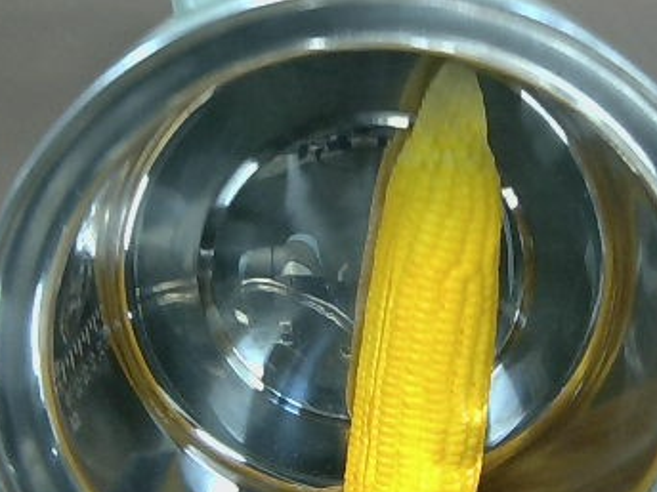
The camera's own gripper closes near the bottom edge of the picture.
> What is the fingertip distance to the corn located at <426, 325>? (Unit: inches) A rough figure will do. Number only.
6
